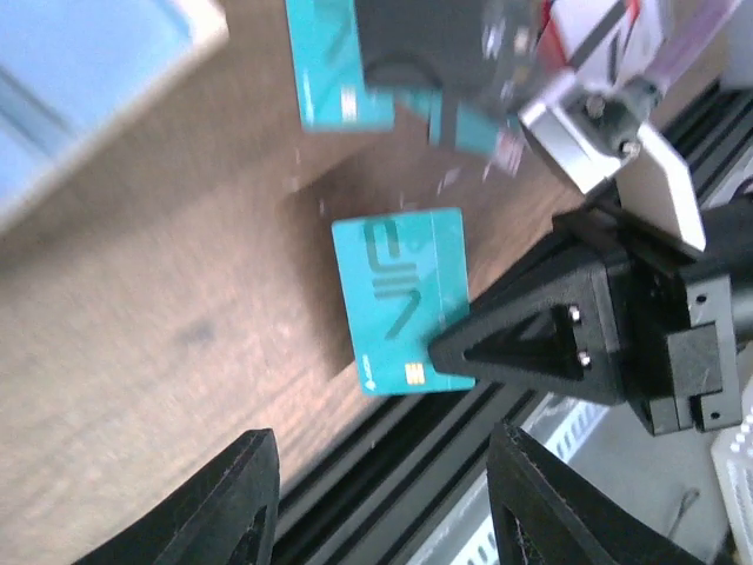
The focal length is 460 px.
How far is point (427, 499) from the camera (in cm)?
27.8
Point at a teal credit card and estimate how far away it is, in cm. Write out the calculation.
Position in the image: (401, 261)
Opposite edges: (347, 309), (467, 298)
Apparent size = √((467 − 347)² + (309 − 298)²) = 121 px
True size ≈ 5.3 cm
Distance from the camera = focal length × true size ÷ apparent size = 460 × 5.3 ÷ 121 = 20.1 cm
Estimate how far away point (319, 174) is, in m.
0.219
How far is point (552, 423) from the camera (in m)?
0.343
